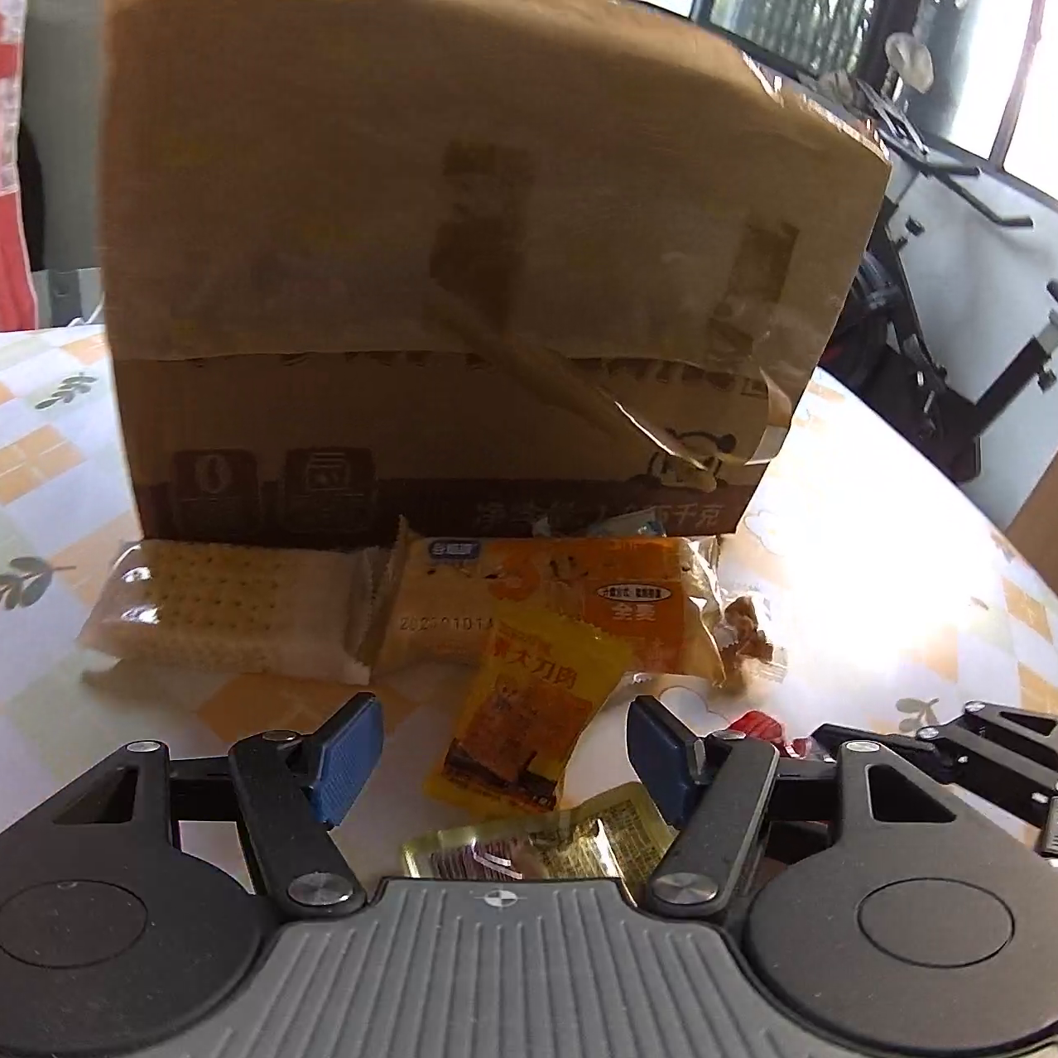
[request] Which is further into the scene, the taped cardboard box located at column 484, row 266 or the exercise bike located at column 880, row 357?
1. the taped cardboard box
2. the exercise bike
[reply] 2
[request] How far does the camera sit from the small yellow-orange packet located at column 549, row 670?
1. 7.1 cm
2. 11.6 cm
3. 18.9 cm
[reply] 3
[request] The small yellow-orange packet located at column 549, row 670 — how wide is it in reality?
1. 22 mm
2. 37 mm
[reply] 2
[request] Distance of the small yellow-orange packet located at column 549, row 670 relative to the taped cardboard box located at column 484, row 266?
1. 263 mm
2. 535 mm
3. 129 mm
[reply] 3
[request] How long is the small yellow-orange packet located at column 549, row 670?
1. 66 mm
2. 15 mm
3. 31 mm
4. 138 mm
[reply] 1
